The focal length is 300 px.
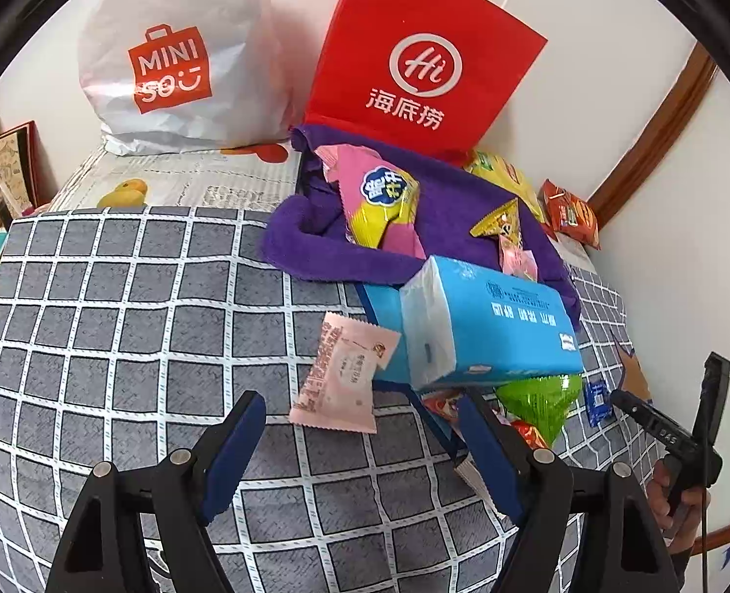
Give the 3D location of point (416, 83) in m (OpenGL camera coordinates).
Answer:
(0.060, 0.251, -0.284)

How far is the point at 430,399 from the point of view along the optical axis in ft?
0.679

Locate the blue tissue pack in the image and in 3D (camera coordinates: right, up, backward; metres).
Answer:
(491, 333), at (0.084, -0.024, -0.186)

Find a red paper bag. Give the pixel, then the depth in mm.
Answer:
(417, 69), 269 mm

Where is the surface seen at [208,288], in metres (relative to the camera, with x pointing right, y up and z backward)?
(-0.110, 0.007, -0.193)

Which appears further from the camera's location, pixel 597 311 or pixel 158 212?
pixel 597 311

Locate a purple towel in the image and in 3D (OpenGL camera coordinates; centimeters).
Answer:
(319, 250), at (-3.1, 3.2, -20.7)

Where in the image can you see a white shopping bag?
(173,69)

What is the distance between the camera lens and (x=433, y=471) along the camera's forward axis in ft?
0.578

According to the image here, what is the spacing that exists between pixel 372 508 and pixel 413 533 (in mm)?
34

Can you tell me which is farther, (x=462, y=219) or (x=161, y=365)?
(x=462, y=219)

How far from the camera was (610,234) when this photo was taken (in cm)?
56.1

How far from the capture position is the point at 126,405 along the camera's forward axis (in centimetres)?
13.2

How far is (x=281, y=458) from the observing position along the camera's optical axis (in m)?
0.153

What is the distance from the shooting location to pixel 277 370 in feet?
0.600

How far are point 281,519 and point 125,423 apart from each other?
0.360ft

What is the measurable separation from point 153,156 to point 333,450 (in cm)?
35.9

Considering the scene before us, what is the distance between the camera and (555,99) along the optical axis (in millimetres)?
384

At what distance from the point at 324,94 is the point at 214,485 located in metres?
0.369

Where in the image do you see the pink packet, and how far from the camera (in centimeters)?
[344, 377], 17.6 centimeters

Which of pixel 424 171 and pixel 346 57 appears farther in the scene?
pixel 424 171

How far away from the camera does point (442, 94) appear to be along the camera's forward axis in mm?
295
